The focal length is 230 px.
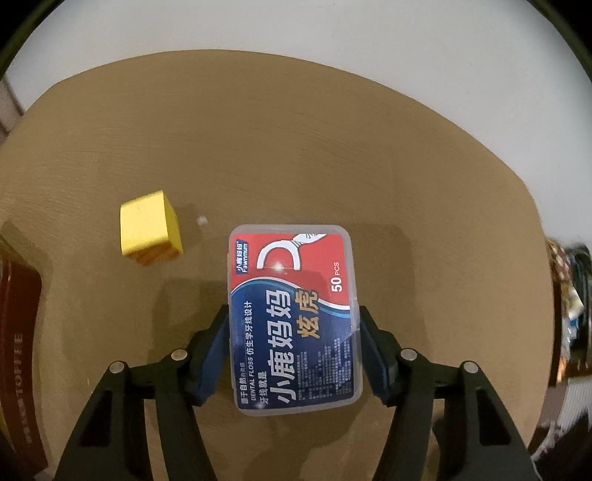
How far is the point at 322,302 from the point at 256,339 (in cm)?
3.2

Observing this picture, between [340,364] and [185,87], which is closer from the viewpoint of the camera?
[340,364]

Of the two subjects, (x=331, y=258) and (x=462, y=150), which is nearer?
(x=331, y=258)

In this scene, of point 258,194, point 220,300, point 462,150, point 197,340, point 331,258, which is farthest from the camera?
point 462,150

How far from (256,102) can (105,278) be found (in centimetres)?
20.2

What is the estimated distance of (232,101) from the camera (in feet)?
0.61

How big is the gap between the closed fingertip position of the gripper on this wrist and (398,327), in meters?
0.08

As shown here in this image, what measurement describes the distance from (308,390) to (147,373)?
0.209 feet

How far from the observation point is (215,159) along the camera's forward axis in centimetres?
16.1

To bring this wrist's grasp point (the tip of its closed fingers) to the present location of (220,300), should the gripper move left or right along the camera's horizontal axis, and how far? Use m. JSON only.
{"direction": "left", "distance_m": 0.043}

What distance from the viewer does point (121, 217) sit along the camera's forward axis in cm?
10.4

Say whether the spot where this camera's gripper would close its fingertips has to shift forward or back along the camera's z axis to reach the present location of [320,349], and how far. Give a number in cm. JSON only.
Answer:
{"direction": "back", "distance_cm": 4.2}

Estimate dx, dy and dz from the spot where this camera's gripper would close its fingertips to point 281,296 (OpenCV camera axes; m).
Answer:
(-0.004, -0.015, -0.037)

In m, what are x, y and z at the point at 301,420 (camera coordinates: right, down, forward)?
(0.005, 0.106, 0.112)

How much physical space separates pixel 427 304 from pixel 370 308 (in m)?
0.05

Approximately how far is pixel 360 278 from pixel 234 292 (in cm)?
8.9

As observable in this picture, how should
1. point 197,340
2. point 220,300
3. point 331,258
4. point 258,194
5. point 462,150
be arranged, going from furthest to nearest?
point 462,150, point 258,194, point 220,300, point 331,258, point 197,340

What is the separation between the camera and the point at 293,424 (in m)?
0.11

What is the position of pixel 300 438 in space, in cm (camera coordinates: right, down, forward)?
(0.5, 12.0, 10.7)

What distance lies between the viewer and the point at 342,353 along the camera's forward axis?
89mm

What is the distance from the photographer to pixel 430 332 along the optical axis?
14.3 cm

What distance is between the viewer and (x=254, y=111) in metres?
0.18

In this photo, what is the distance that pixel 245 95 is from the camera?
0.19 metres

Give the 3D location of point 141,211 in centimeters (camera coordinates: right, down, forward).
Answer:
(-8.4, -2.1, 10.6)

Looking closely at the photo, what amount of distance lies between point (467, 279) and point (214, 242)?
21.3 centimetres

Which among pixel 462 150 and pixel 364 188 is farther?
pixel 462 150

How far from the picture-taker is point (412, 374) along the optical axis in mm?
60
